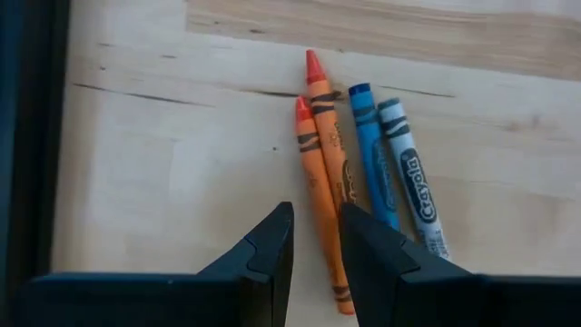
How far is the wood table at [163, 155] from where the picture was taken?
0.12 metres.
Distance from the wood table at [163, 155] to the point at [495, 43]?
0.14 metres.
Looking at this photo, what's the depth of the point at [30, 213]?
0.12 metres.
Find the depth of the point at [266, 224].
0.08 metres.
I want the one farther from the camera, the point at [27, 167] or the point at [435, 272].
The point at [27, 167].
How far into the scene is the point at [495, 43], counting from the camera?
0.11 metres.
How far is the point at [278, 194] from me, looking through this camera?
0.12 metres.
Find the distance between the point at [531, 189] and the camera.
0.11 metres.
